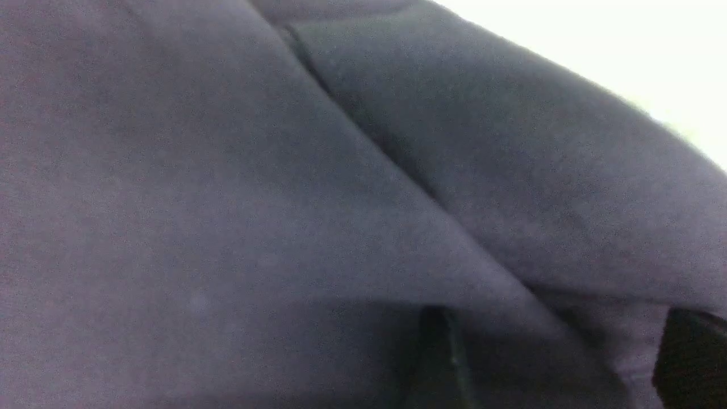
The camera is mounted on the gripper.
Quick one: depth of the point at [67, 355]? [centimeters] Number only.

11.1

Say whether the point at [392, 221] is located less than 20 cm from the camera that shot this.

yep

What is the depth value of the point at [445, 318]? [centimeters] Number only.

10.5

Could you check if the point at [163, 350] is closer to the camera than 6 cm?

nope

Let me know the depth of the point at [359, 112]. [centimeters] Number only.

11.4

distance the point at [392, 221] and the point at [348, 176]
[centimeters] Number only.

1.4

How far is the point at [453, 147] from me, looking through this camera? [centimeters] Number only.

11.4

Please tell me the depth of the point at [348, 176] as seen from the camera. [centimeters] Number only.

11.4

